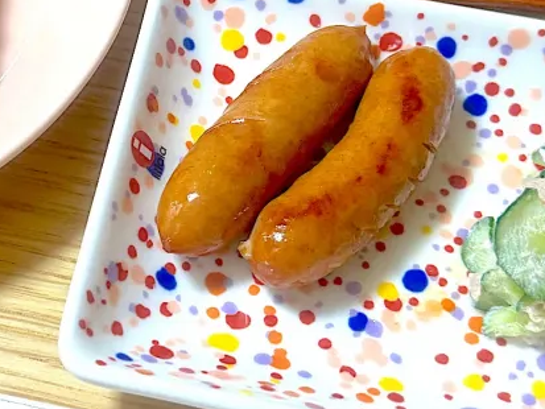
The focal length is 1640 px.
(1) I'm wondering how far the grilled sausage @ (356, 174) is from the spot at pixel (389, 358).
Solution: 4.0 cm
(2) From the camera, how far is the sliced cucumber @ (529, 247)?
Solution: 33.1 cm
(3) How far into the scene is the grilled sausage @ (356, 174), counting from the camera?
Solution: 33.4 cm
(4) Estimate how far from the lens the spot at pixel (34, 21) is.
Solution: 38.0 cm
(5) Depth of the spot at pixel (389, 358) from the viewer?
Solution: 34.1 cm
